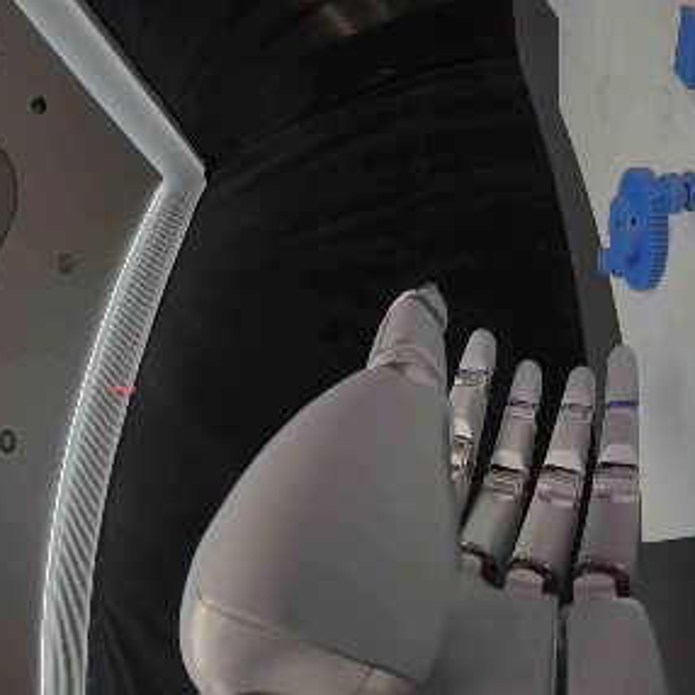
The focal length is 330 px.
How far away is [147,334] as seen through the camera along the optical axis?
4.508 ft

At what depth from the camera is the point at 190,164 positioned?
5.354 ft

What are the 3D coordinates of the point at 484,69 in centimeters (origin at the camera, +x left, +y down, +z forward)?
(-42.8, -73.5, 87.6)

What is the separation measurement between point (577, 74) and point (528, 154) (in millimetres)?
615

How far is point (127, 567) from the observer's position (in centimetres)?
94.3

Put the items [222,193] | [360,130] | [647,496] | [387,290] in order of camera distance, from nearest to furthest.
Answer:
[647,496]
[387,290]
[360,130]
[222,193]

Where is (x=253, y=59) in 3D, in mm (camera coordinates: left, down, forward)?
(393, -928, 1129)

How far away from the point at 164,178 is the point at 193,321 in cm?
77.5

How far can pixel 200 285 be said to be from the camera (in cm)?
126.6

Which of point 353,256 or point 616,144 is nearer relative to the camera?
point 616,144

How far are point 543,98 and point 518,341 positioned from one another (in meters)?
0.348

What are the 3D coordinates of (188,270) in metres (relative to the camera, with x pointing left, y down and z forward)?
(0.715, -0.277, 1.385)

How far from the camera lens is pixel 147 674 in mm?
730

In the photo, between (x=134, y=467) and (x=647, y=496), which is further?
(x=134, y=467)

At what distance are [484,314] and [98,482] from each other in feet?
4.894

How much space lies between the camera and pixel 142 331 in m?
1.365

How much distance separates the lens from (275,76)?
117.4 cm

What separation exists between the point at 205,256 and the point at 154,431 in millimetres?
613

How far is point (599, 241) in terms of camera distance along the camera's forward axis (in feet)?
0.661

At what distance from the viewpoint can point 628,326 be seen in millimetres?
147

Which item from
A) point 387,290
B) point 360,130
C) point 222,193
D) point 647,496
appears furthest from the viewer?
point 222,193

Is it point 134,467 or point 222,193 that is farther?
point 222,193

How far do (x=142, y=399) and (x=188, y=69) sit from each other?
46.07 inches
